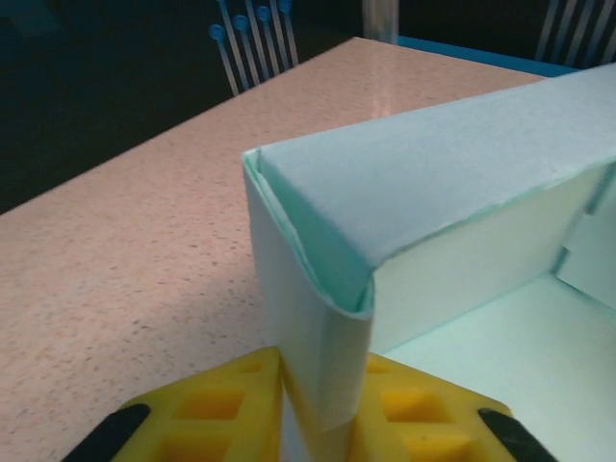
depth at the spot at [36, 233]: 37.4 cm
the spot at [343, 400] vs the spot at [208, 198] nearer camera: The spot at [343, 400]
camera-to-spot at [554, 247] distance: 20.7 cm
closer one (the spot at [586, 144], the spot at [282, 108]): The spot at [586, 144]
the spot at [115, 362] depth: 25.5 cm
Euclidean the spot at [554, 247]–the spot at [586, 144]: 15.8 cm
